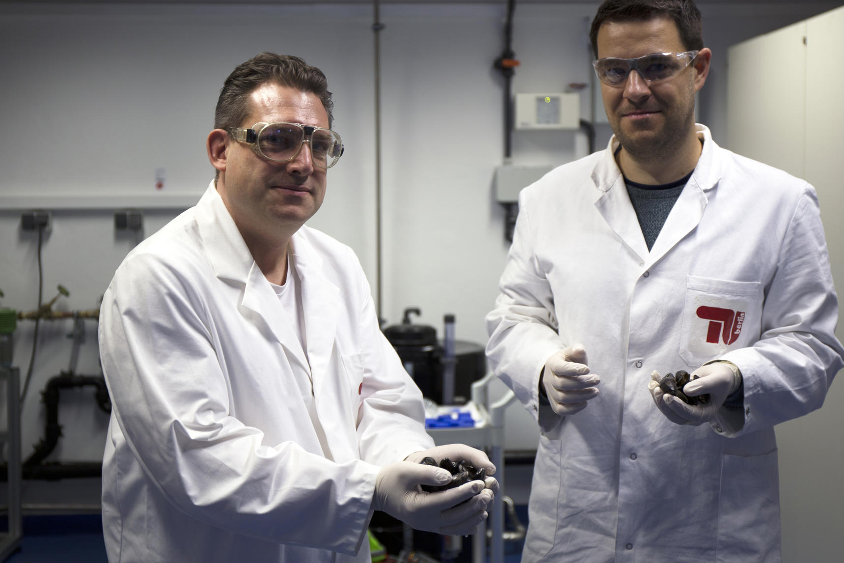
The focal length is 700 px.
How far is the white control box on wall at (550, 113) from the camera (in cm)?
321.5
